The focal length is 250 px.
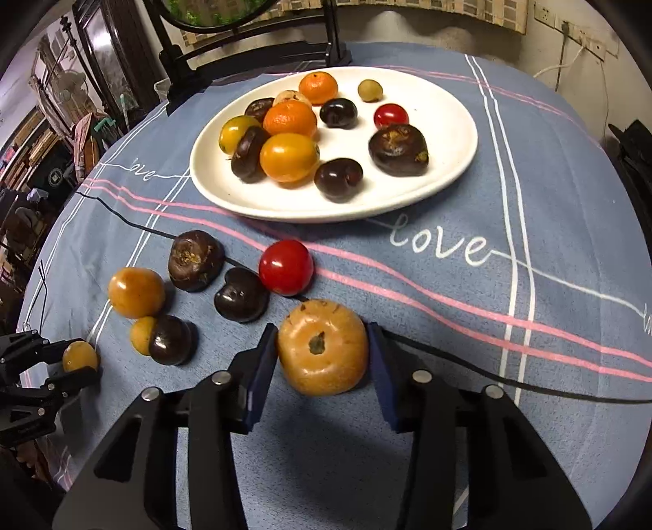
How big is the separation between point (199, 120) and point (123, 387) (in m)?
0.358

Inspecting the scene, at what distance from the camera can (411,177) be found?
0.544ft

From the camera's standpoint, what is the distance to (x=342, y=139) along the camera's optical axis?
0.205m

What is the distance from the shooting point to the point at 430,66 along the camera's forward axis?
0.863ft

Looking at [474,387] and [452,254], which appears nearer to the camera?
[474,387]

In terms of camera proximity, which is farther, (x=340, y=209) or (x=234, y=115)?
(x=234, y=115)

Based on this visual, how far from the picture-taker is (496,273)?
0.123 m

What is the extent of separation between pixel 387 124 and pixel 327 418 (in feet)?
0.659

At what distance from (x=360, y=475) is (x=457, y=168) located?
0.180 meters

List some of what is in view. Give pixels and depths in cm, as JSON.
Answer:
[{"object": "tan apple-like fruit", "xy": [322, 347], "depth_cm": 10.3}, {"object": "white plate", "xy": [443, 122], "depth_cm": 18.3}, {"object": "red tomato", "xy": [286, 267], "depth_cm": 13.1}]

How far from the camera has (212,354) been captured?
137 mm

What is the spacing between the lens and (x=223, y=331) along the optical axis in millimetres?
143

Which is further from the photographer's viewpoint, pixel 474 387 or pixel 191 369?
pixel 191 369

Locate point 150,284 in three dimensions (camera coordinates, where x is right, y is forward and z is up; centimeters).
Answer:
(-11.8, 14.1, -1.2)

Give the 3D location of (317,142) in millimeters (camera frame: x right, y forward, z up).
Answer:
(-5, 208, 112)

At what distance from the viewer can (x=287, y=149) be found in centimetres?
15.7

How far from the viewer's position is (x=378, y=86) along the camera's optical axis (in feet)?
0.713

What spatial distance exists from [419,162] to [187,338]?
0.192m
